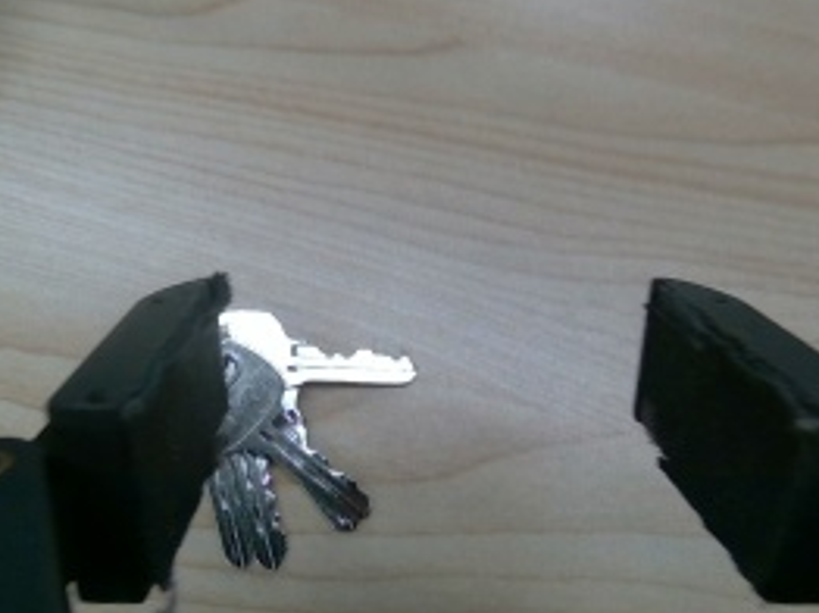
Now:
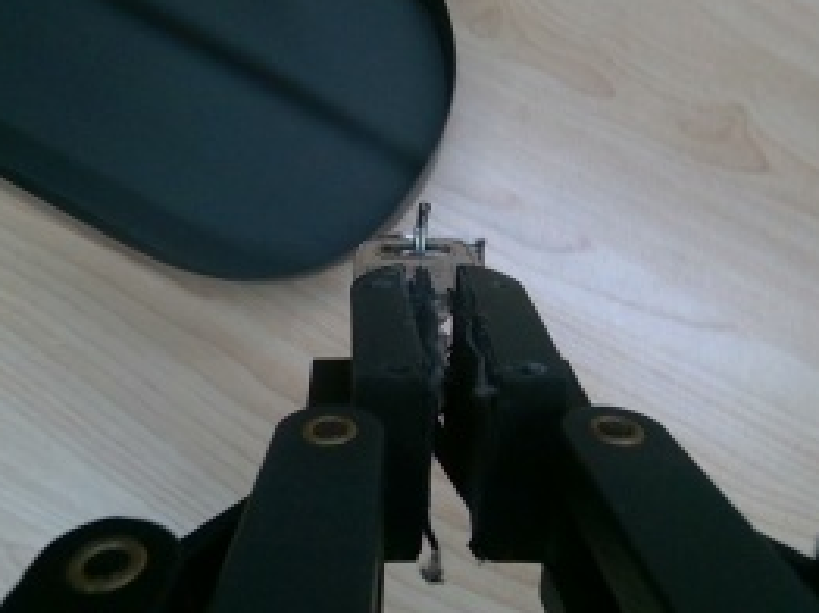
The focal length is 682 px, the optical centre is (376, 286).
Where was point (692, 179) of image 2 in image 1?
out of view
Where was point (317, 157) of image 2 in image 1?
out of view
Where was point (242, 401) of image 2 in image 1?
out of view
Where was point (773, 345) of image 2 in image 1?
[518, 50]
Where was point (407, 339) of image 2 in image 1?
on the gripper
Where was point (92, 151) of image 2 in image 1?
out of view
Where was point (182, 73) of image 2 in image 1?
out of view
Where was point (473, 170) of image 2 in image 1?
out of view
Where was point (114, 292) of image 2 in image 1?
out of view
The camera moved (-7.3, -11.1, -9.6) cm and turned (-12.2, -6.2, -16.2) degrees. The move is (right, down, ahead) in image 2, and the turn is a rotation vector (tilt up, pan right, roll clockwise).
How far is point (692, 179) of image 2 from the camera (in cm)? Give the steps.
In image 1: out of view, so can't triangulate
Depth by eye ≈ 26.8 cm
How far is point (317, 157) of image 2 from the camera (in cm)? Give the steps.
In image 1: out of view, so can't triangulate
Depth by eye ≈ 27.3 cm
